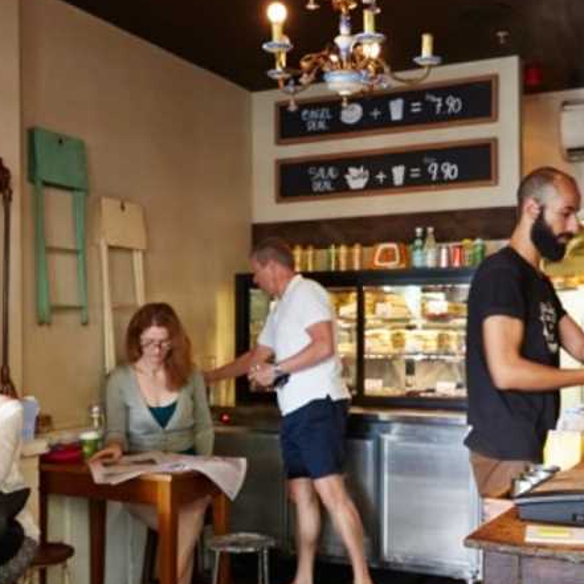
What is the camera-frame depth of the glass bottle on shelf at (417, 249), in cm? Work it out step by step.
Edges: (417, 226), (418, 268)
Actual size parallel to the image plane ≈ 23.7 cm
Apparent size = √((418 - 417)² + (268 - 226)²) = 42 px
Focal length ≈ 870 px
Distance = focal length × actual size / apparent size = 870 × 23.7 / 42 = 490.9 cm
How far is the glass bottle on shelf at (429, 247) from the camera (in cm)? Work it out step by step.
Edges: (429, 226), (431, 267)
Actual size parallel to the image plane ≈ 23.2 cm
Apparent size = √((431 - 429)² + (267 - 226)²) = 41 px
Distance = focal length × actual size / apparent size = 870 × 23.2 / 41 = 492.3 cm
